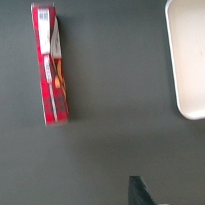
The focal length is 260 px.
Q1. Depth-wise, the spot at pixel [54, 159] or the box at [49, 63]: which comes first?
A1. The box at [49, 63] is the nearer one.

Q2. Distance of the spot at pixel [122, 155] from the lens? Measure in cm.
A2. I'd say 58.1 cm.

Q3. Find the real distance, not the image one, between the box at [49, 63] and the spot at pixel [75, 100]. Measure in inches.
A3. My estimate is 5.4 in.

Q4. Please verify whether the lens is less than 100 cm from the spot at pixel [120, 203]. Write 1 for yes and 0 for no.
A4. 1

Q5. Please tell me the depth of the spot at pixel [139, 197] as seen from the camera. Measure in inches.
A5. Maybe 4.9 in.

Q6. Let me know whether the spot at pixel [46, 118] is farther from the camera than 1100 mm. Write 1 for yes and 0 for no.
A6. 0

